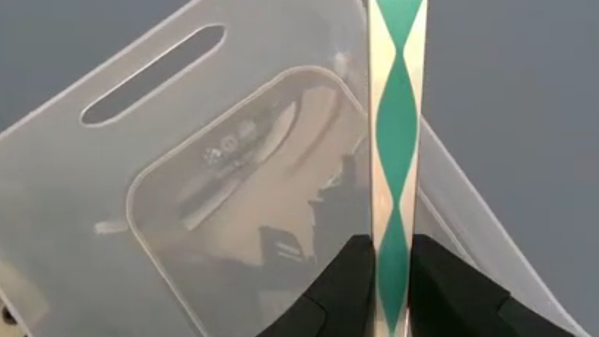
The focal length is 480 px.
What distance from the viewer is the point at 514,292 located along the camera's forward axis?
0.209 meters

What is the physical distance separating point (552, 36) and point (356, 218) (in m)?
0.125

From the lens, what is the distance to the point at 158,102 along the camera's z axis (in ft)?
0.740

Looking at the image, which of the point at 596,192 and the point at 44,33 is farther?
the point at 44,33

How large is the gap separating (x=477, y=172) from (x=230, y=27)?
0.133 meters

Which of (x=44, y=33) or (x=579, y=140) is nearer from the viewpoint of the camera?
(x=579, y=140)

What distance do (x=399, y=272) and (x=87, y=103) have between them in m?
0.186

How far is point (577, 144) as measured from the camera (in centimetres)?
20.9

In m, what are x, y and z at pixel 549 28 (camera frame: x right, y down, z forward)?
(0.117, -0.066, 0.213)

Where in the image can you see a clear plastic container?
(147, 153)

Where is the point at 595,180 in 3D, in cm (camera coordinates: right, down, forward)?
(13.7, 0.5, 20.8)

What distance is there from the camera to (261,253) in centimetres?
21.9

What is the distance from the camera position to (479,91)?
0.214m

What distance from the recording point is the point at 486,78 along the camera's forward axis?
214 millimetres

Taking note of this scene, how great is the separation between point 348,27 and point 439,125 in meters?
0.062

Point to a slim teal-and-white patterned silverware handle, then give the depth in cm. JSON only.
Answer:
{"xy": [399, 93], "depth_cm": 7.9}

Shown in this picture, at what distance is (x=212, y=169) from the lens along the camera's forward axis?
22.2cm

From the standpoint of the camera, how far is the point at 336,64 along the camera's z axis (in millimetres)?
220
